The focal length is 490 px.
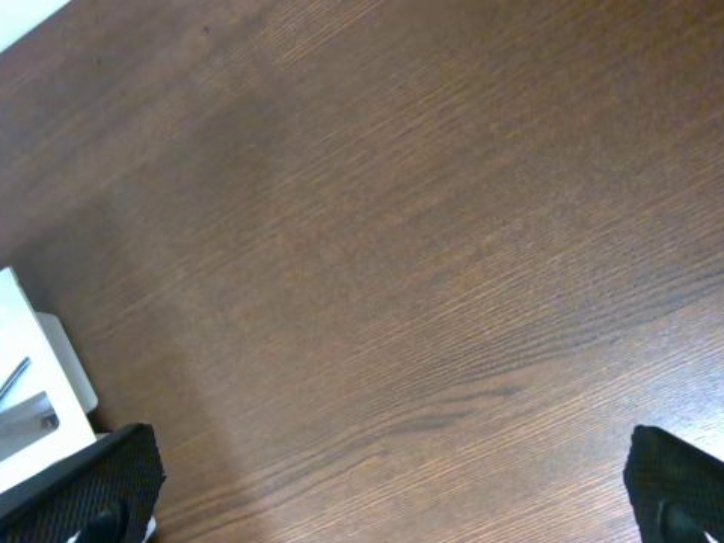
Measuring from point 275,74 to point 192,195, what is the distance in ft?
0.35

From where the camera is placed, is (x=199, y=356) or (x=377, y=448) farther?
(x=199, y=356)

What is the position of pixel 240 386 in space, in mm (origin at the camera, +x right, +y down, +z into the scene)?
(-87, 83, 358)

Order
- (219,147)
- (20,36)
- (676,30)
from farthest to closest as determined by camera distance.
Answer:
(20,36) → (219,147) → (676,30)

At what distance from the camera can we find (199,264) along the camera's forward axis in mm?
367

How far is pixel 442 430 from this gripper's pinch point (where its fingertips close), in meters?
0.24

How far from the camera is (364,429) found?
1.104 ft

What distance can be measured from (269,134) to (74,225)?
0.569 ft

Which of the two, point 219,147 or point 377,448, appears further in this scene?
point 219,147

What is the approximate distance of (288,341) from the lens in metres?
0.35

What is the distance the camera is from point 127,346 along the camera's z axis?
0.38 m

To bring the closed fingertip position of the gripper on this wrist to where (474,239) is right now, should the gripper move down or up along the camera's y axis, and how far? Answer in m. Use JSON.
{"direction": "up", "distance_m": 0.056}

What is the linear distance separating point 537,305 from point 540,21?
0.610ft

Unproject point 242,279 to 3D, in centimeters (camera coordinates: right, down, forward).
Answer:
(-8.6, 0.6, 35.9)

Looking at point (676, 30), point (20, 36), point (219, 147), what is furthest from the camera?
point (20, 36)

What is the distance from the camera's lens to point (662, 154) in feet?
0.97

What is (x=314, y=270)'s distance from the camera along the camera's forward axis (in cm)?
34.6

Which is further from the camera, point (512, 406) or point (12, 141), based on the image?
point (12, 141)

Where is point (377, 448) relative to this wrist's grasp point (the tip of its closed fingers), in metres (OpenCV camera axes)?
(0.006, 0.087, 0.239)

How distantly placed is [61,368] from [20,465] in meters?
0.08

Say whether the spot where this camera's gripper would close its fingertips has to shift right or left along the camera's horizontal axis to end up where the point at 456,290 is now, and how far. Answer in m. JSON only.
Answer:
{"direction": "right", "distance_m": 0.058}

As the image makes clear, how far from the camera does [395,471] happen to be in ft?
1.09

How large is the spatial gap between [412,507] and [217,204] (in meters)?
0.25

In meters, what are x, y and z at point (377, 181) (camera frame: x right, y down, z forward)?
(0.011, -0.062, 0.337)

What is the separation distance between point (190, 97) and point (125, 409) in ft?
0.79

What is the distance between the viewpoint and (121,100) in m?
0.38

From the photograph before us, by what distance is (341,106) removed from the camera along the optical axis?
0.34m
